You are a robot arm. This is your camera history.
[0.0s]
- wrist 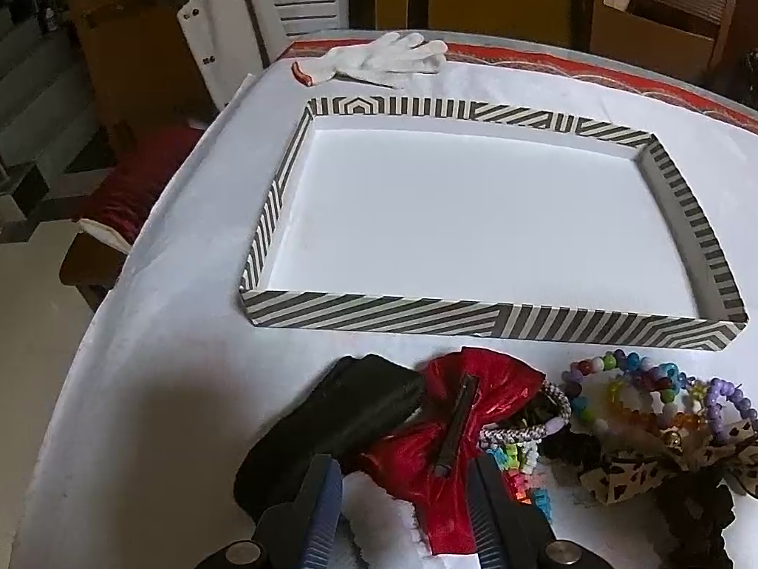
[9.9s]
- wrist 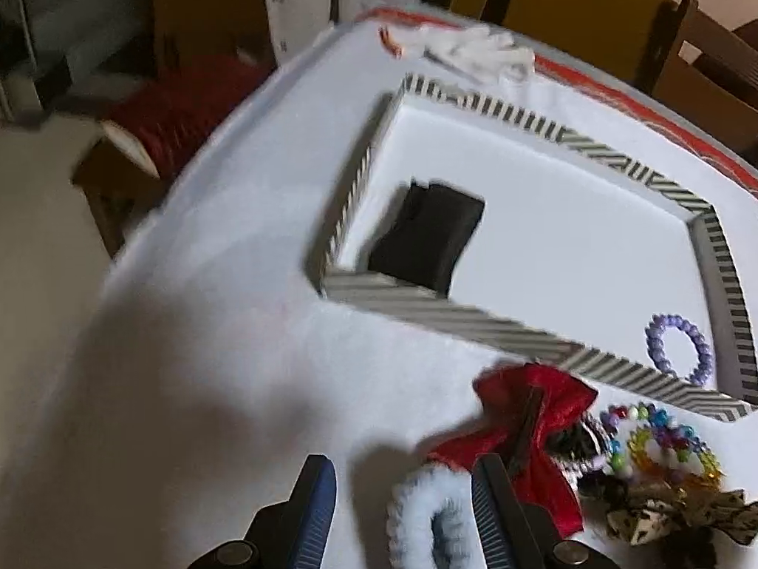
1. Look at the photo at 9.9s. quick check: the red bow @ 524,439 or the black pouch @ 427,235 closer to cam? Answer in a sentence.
The red bow is nearer.
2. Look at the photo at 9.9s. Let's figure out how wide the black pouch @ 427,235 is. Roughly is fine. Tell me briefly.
Close to 0.05 m.
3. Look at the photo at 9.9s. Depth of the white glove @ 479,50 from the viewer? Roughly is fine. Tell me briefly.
Looks like 0.45 m.
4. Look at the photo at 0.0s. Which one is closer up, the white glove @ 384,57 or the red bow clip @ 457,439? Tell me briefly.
The red bow clip, by the look of it.
